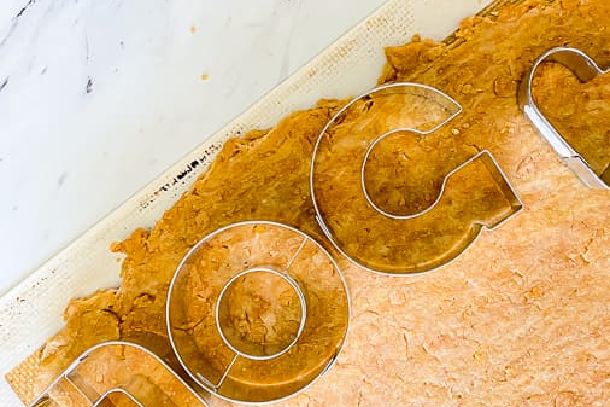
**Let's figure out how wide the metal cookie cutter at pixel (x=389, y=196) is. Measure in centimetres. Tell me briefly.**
Around 7.7 cm across.

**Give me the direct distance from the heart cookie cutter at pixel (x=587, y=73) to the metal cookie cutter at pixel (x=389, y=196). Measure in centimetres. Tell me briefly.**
Around 9.6 cm.

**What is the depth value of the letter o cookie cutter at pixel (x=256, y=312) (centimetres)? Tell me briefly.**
Close to 46.5 cm.

